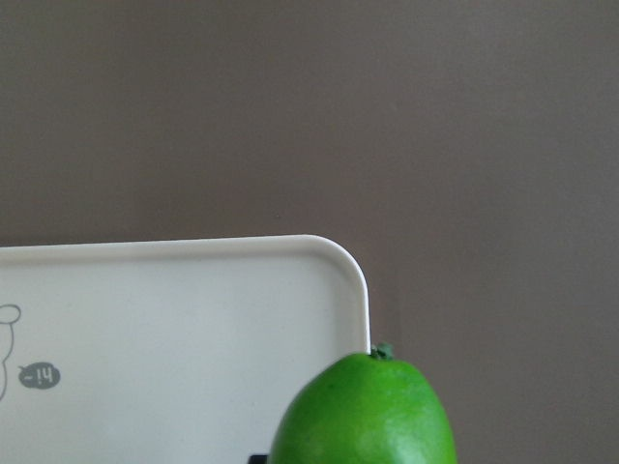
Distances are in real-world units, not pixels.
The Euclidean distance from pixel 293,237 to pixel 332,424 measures 14.7cm.
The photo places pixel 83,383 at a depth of 27.0cm.
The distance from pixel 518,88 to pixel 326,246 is 14.2cm.
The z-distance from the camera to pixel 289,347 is 25.5cm.
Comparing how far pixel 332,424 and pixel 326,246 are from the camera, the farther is pixel 326,246.
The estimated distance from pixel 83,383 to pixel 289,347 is 12.8cm.
